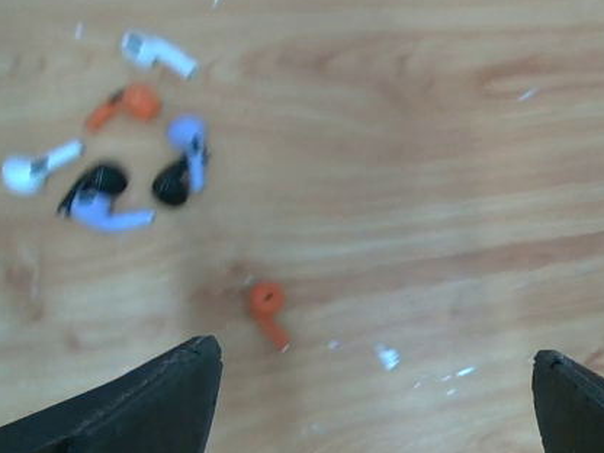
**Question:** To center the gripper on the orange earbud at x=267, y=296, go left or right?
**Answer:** left

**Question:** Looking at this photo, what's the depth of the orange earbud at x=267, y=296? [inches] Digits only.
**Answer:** 10.5

